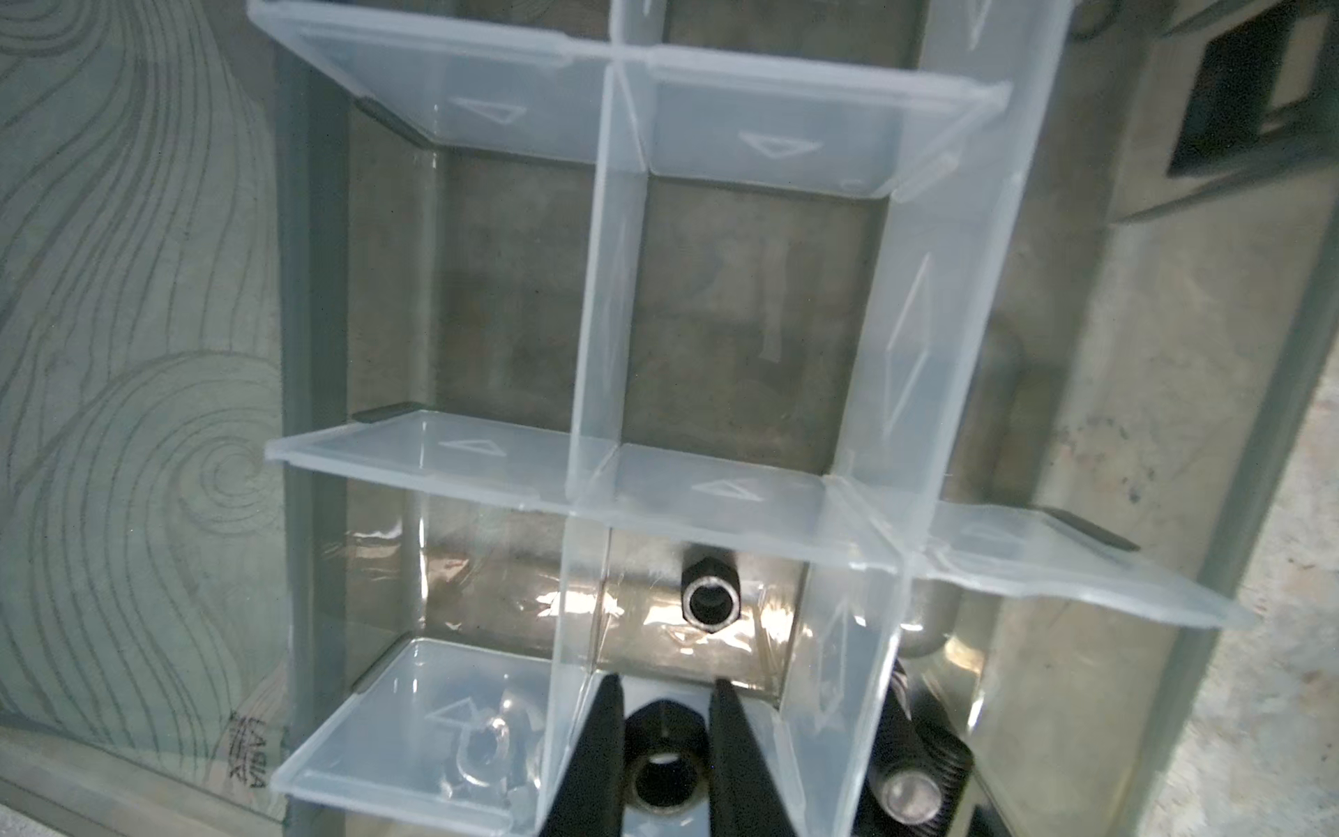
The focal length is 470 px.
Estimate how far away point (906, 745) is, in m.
0.116
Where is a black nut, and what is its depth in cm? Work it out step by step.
Position in the image: (708, 588)
Endpoints: (681, 593), (739, 593)
Span in the image = 739 - 681 = 58 px
Actual span ≈ 1.7 cm
Distance = focal length · actual span / span in the image = 470 · 1.7 / 58 = 13.8 cm
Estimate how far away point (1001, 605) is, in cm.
14.4
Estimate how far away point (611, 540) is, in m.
0.149
